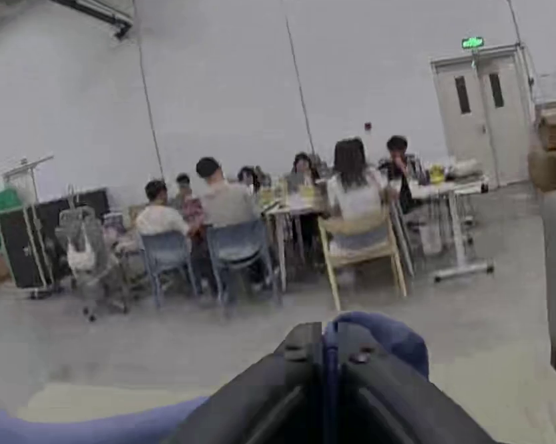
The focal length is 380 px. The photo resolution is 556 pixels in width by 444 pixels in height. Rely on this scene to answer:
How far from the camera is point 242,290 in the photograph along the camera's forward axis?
12.164ft

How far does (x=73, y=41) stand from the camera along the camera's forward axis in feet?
19.877

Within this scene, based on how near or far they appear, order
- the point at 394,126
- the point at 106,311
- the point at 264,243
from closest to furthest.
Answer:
1. the point at 264,243
2. the point at 106,311
3. the point at 394,126

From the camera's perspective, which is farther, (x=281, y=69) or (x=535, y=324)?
(x=281, y=69)

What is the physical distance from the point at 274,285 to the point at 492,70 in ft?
15.760

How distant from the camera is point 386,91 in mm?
5316

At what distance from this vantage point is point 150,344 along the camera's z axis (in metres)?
2.960

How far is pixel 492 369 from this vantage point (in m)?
1.011

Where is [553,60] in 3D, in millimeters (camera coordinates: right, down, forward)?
(4456, -2547, 4665)

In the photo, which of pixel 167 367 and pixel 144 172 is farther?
pixel 144 172

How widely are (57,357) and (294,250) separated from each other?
277.9 cm

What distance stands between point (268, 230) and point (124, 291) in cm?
192.0

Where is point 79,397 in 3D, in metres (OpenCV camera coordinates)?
(-0.851, 0.757, 1.390)

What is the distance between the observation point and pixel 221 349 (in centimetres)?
267.3

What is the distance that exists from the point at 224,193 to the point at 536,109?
199.99 inches

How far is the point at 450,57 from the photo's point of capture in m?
5.012

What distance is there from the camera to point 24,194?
702.4 cm

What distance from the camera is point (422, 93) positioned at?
17.127 feet

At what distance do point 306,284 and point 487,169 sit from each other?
12.393 feet

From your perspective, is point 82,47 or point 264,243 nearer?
point 264,243

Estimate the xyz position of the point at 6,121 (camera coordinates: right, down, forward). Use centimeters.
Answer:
(-593.1, -192.5, 672.8)

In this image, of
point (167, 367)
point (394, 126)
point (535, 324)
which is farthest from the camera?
point (394, 126)

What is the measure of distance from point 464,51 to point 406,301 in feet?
14.273
